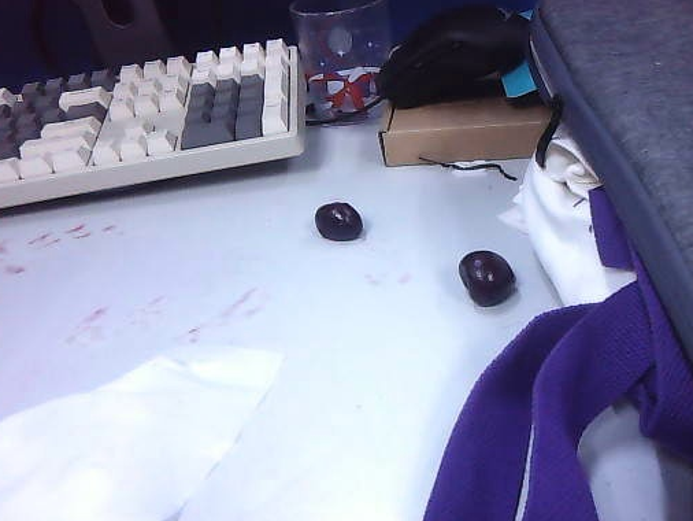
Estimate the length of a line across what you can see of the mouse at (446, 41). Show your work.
Real span ≈ 5.3 cm
Opposite edges: (436, 15), (465, 86)
Span in pixels = √((465 - 436)² + (86 - 15)²) = 77 px
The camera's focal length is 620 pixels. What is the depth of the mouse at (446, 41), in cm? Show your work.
Distance from the camera = focal length · real span / span in pixels = 620 · 5.3 / 77 = 42.7 cm
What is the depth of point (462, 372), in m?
0.292
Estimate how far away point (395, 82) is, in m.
0.465
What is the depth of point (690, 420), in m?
0.203
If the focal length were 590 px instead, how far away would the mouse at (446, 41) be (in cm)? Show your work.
Distance from the camera = focal length · real span / span in pixels = 590 · 5.3 / 77 = 40.6 cm
